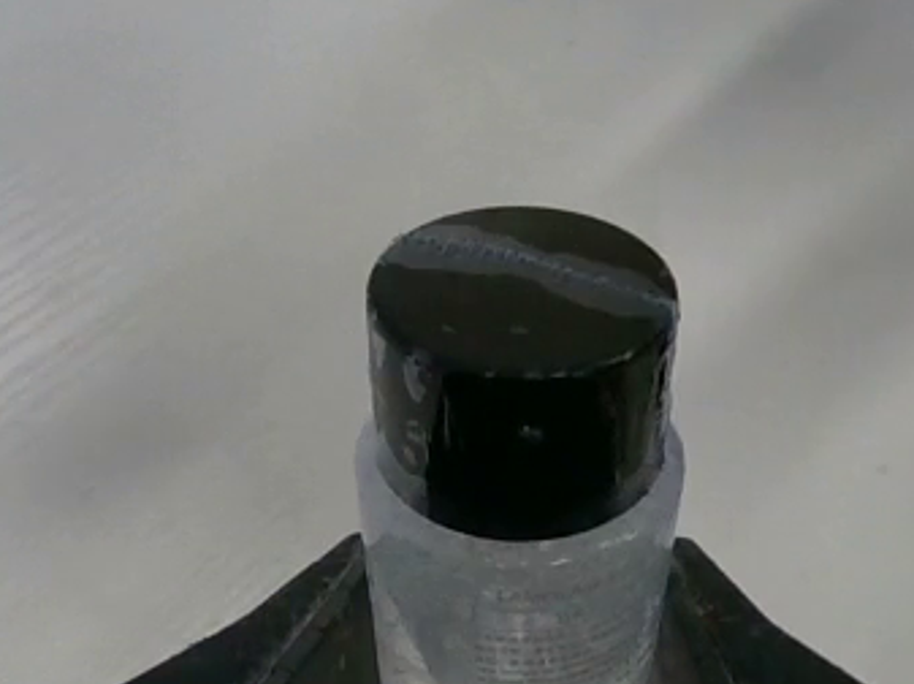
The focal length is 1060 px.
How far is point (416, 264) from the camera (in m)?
0.105
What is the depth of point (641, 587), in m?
0.117
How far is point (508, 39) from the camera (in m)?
0.331
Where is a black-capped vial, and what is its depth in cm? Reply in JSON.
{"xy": [522, 449], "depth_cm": 9.7}
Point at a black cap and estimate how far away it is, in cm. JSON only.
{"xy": [522, 324], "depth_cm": 9.7}
